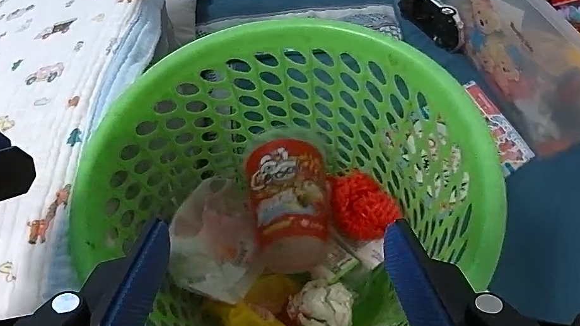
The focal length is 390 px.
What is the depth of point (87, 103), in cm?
29.5
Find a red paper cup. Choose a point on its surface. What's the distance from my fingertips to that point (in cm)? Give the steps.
Where the fingertips would meet: at (280, 232), depth ≈ 12.9 cm
Red paper cup: at (289, 207), depth ≈ 31.6 cm
Forward = object depth - fingertip depth = 31.6 - 12.9 = 18.7 cm
Right of the fingertips ≈ 0.9 cm
Down from the fingertips ≈ 3.2 cm
Straight-line distance = √(forward² + right² + down²) = √(18.7² + 0.9² + 3.2²) = 19.0 cm
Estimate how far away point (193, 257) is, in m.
0.26
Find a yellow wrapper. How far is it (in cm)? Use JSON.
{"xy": [267, 324], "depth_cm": 26.4}
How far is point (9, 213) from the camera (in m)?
0.23
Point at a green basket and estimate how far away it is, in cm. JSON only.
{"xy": [475, 236], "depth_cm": 18.9}
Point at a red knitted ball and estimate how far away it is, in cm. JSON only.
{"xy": [362, 204], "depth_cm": 33.6}
